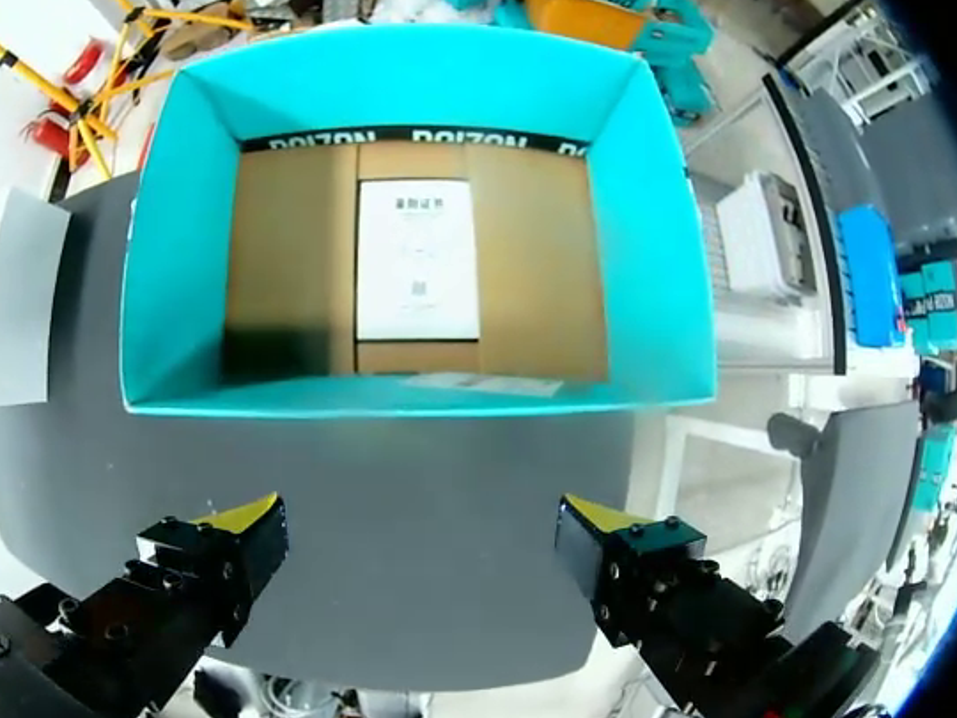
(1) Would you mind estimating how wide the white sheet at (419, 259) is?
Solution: Somewhere near 114 millimeters.
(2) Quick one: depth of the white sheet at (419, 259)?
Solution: It's about 348 millimeters away.
